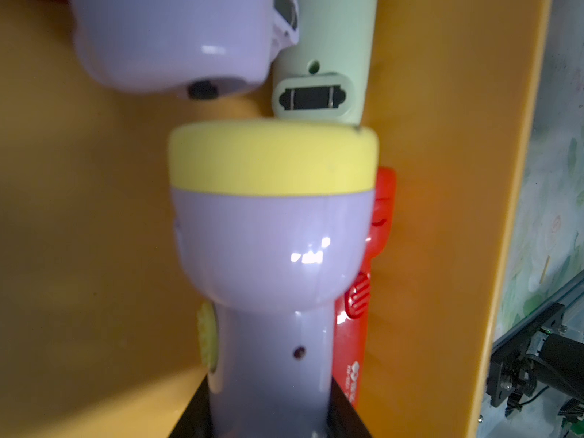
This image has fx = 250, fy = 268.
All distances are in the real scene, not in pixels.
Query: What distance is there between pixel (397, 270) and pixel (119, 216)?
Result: approx. 0.115 metres
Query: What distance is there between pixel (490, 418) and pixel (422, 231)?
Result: approx. 0.385 metres
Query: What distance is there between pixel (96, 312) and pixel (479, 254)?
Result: approx. 0.139 metres
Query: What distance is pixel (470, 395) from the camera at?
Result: approx. 0.098 metres
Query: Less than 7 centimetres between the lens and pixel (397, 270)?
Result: no
